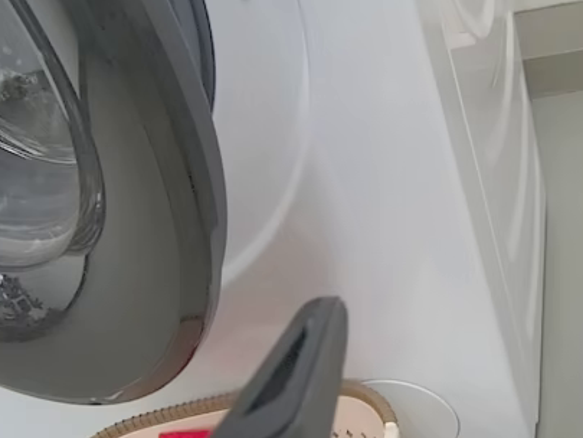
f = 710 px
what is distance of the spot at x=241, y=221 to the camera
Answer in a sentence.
The distance between the lens and the spot at x=241, y=221 is 528mm.

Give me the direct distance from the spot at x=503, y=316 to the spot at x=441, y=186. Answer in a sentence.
The segment joining the spot at x=503, y=316 and the spot at x=441, y=186 has a length of 135mm.

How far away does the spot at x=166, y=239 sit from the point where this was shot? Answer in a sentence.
Looking through the camera, the spot at x=166, y=239 is about 376mm away.

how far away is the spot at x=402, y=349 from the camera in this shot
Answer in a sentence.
The picture puts the spot at x=402, y=349 at a depth of 536mm.

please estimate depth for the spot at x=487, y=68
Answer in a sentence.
Along the camera's viewing axis, the spot at x=487, y=68 is 568mm out.

